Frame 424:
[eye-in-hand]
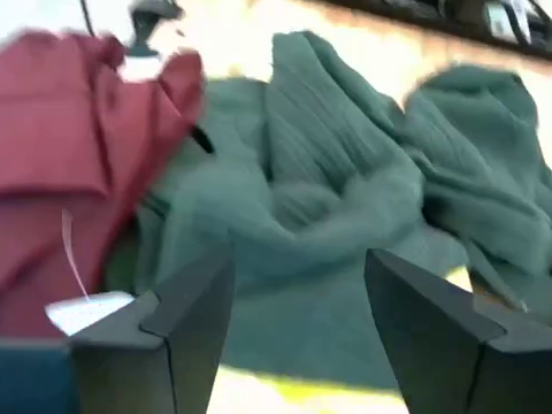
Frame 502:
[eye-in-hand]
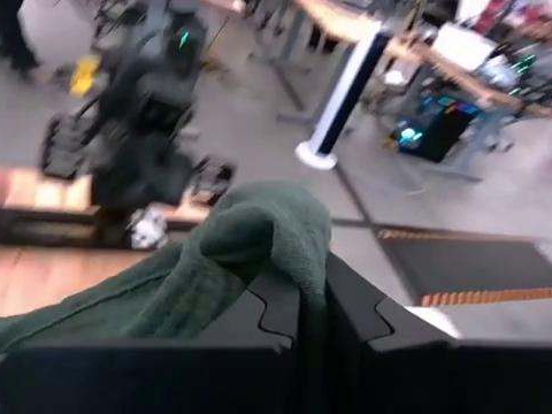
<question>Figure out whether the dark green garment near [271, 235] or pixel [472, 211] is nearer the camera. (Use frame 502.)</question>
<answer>dark green garment near [271, 235]</answer>
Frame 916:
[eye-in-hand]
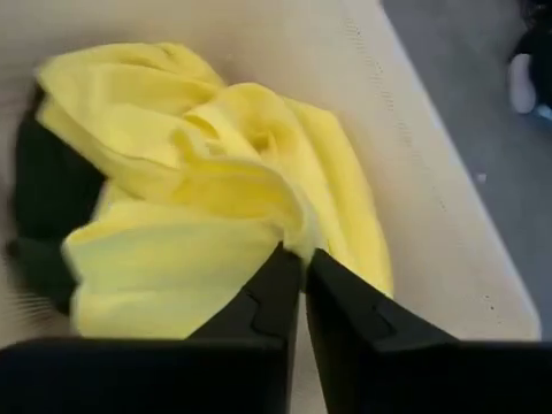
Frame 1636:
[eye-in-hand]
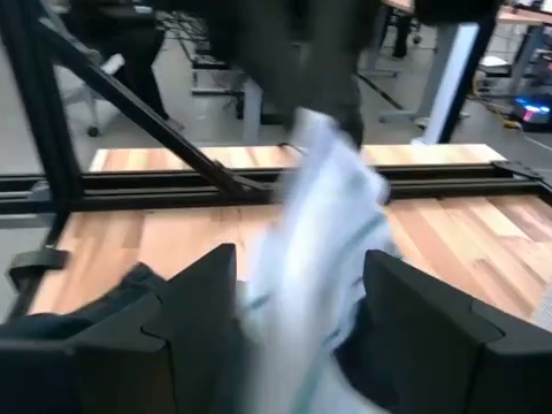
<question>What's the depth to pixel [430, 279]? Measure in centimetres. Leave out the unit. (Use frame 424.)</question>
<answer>8.2</answer>
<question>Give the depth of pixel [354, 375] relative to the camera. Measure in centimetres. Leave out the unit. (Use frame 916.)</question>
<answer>6.1</answer>
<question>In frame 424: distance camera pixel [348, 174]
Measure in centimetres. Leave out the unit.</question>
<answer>20.9</answer>
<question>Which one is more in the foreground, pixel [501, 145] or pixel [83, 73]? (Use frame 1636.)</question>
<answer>pixel [83, 73]</answer>
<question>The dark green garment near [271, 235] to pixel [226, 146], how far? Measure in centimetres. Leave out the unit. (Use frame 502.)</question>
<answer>232.9</answer>
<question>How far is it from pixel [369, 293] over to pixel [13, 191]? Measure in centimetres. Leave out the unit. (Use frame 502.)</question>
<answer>72.9</answer>
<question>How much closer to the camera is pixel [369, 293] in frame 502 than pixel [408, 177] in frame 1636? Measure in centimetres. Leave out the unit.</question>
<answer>55.6</answer>
